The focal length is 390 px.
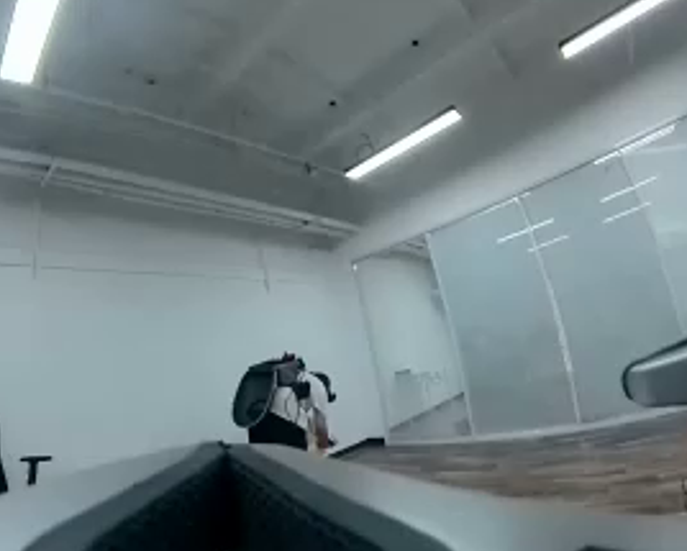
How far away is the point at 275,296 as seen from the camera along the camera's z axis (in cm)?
436.4

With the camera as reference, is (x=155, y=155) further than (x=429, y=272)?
No

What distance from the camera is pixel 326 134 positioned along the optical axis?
14.008 ft

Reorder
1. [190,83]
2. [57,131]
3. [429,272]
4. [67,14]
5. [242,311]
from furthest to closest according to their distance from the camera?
[429,272] → [242,311] → [190,83] → [57,131] → [67,14]

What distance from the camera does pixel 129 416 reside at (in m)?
2.603

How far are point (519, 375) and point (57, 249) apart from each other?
14.951ft

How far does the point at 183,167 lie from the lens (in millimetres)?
3543

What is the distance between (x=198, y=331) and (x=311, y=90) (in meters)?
2.699

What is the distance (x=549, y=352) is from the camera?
3.977 metres

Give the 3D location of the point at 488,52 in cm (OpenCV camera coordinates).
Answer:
(163.3, -229.0, 385.8)

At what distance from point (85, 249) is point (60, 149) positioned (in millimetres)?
889

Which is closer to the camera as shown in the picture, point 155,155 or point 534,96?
point 155,155

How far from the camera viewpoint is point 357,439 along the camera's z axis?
484.9 centimetres

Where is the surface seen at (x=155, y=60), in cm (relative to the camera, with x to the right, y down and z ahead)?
(-147.8, -184.1, 270.3)

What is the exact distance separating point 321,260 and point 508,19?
11.542 feet

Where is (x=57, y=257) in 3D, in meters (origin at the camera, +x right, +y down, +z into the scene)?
(-2.183, -0.133, 2.445)

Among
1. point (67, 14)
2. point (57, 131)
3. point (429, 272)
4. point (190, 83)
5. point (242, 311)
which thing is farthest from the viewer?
point (429, 272)

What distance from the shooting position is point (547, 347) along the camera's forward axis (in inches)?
157.27

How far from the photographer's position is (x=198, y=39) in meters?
2.710

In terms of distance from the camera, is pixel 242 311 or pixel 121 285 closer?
pixel 121 285

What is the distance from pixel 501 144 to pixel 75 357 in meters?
4.764

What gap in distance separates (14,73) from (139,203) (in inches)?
75.83

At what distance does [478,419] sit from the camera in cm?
430.3
